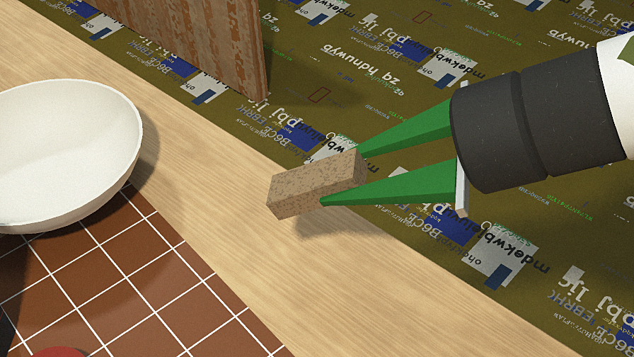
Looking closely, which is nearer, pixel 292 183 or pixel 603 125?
pixel 603 125

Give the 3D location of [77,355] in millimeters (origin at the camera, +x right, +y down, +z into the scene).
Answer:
(-183, 135, 571)

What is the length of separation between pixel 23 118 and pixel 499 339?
1.652 ft

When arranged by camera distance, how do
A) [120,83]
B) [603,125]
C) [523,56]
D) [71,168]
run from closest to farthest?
[603,125]
[71,168]
[120,83]
[523,56]

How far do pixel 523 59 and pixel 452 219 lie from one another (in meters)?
0.546

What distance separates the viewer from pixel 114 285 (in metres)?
0.639

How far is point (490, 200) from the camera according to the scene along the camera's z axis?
148.9 cm

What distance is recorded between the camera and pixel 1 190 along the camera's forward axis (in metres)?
0.715

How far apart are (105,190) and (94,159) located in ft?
0.361

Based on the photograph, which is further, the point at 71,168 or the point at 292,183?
the point at 71,168

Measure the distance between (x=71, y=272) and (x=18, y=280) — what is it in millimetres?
45

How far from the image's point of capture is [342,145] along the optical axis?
5.295ft

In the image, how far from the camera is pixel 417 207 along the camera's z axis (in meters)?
1.484

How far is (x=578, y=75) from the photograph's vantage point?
1.423ft

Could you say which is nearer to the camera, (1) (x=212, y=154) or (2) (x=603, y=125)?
(2) (x=603, y=125)

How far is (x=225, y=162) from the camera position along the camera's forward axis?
2.420 ft

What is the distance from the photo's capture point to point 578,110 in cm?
43.0

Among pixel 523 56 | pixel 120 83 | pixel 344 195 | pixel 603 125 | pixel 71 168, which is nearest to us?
pixel 603 125

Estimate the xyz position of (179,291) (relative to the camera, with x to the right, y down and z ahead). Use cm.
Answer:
(-11.6, 9.5, 63.2)

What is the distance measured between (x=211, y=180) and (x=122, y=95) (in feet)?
0.397

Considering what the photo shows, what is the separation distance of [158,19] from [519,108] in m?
1.491

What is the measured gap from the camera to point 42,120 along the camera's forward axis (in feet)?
2.488

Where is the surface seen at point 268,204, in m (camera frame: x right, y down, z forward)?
(-0.035, 0.019, 0.548)
